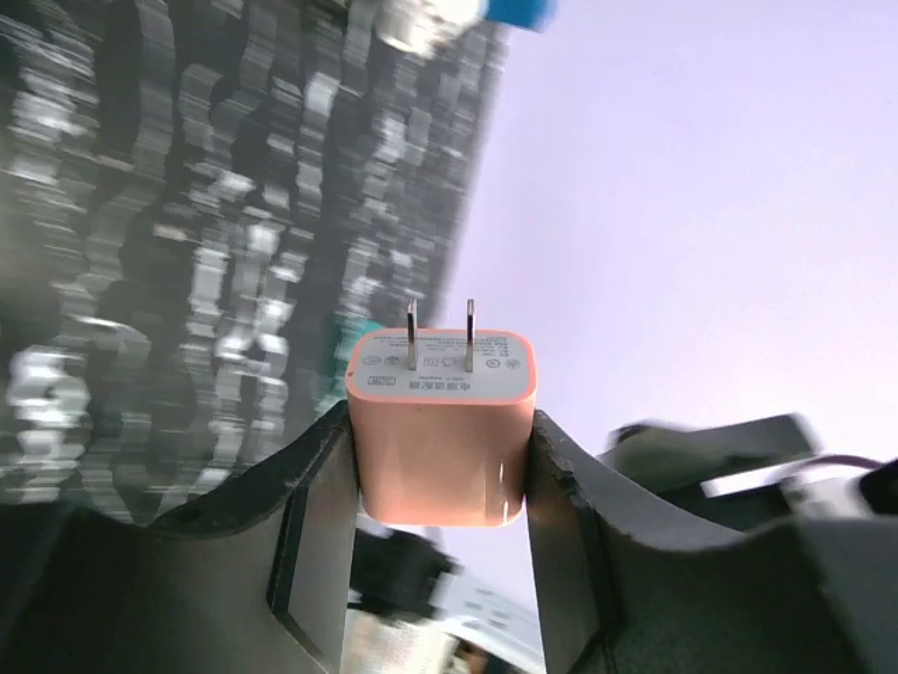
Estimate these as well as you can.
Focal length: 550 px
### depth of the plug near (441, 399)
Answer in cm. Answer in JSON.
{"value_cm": 11}

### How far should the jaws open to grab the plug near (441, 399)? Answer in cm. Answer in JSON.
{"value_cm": 4}

